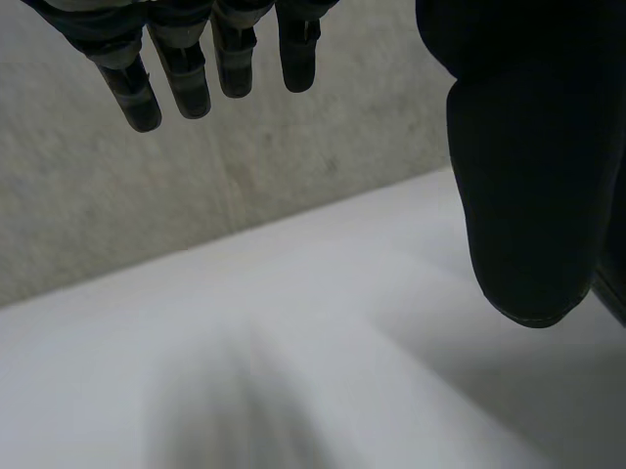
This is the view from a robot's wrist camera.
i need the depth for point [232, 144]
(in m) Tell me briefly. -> 0.650 meters.
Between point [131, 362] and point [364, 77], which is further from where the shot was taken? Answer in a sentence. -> My answer is point [364, 77].
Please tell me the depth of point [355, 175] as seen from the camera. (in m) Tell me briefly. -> About 0.765 meters from the camera.
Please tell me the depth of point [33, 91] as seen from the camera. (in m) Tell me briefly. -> 0.520 meters, roughly.
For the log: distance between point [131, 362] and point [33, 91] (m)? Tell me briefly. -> Around 0.402 meters.
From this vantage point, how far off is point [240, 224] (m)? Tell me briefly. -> Depth: 0.689 meters.
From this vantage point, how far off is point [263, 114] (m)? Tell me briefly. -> 0.661 meters from the camera.
